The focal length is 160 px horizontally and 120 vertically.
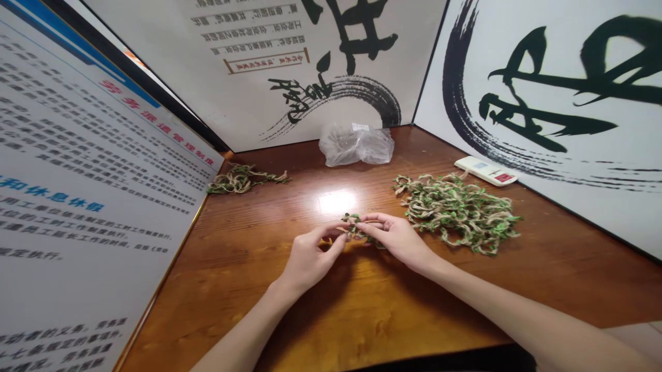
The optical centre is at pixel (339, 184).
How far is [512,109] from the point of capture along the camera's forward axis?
32.7 centimetres

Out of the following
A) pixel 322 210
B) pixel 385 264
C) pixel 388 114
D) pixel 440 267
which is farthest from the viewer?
pixel 388 114

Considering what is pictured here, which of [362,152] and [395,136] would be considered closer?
[362,152]

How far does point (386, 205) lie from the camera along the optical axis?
0.362 meters

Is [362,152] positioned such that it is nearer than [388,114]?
Yes

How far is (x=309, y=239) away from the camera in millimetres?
231

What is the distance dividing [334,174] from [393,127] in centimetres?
38.1

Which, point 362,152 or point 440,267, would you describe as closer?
point 440,267

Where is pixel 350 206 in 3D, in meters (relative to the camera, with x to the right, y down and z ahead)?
(0.024, 0.065, 0.370)

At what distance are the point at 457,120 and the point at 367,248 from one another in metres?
0.505

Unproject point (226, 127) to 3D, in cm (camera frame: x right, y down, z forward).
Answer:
(-36.8, -24.9, 52.5)

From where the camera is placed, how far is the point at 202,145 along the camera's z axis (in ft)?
1.664

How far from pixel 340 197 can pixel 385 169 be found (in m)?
0.168

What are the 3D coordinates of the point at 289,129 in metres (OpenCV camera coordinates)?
(-0.176, -0.257, 0.563)

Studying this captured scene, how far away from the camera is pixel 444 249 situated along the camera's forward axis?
0.285m

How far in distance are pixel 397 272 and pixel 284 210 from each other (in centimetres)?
27.5

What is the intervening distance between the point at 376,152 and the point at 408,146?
0.475 feet

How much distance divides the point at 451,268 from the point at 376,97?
597 millimetres

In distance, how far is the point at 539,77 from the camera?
0.275 meters

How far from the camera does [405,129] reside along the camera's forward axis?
61.1cm

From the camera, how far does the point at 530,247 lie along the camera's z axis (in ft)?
0.910

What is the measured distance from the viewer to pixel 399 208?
35.3 cm

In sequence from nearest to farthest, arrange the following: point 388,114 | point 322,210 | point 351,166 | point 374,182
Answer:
point 322,210, point 374,182, point 351,166, point 388,114
